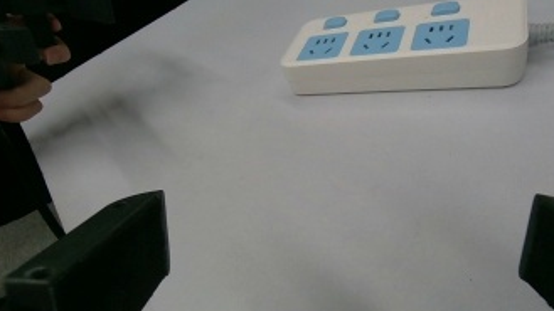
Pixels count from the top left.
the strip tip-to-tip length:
16 centimeters
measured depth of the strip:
24 centimeters
